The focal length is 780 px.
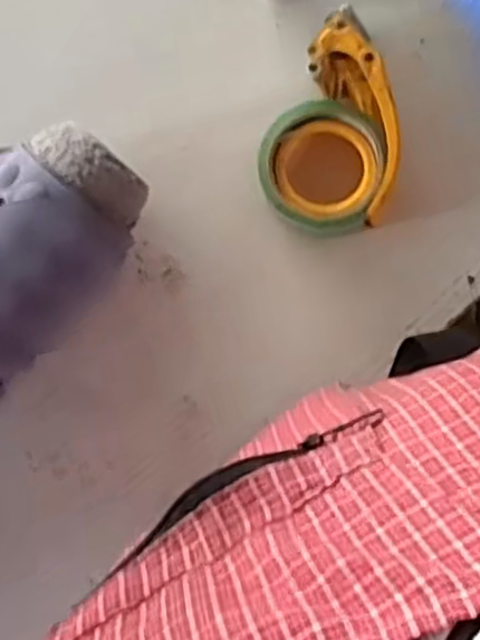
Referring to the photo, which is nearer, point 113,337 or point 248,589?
point 248,589

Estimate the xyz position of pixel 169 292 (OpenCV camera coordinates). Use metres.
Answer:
(-0.052, -0.023, 0.604)

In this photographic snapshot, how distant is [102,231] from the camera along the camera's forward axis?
0.534 meters

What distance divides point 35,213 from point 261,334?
189 mm

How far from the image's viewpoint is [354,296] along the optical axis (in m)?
0.591

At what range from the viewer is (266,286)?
0.599 meters

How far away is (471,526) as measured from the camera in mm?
248

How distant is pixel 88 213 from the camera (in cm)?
52.5

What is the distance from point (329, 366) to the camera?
59.3 centimetres

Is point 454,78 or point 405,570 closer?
point 405,570

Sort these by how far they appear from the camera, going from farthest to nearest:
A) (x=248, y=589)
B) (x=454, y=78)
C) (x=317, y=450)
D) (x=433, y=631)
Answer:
(x=454, y=78) > (x=317, y=450) > (x=248, y=589) > (x=433, y=631)

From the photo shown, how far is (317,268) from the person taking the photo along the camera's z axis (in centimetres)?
59.3

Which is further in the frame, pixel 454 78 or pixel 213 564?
pixel 454 78

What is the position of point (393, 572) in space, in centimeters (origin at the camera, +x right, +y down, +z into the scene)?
(4.7, 7.4, 25.0)

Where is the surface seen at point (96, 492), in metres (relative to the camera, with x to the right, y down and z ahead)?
(-0.100, 0.118, 0.610)

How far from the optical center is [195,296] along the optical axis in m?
0.604

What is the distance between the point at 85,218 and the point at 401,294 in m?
0.236

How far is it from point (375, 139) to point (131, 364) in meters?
0.246

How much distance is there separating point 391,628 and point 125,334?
1.302 feet

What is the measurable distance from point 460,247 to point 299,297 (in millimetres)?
128

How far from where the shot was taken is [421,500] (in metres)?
0.267

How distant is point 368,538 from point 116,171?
32.5 cm

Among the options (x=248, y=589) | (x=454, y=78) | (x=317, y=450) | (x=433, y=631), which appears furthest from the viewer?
(x=454, y=78)
